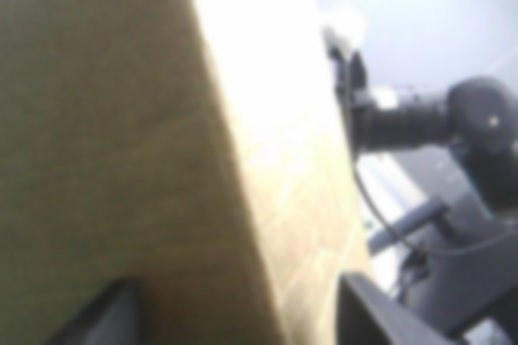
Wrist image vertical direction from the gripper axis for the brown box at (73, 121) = up
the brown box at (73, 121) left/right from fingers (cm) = left: 4
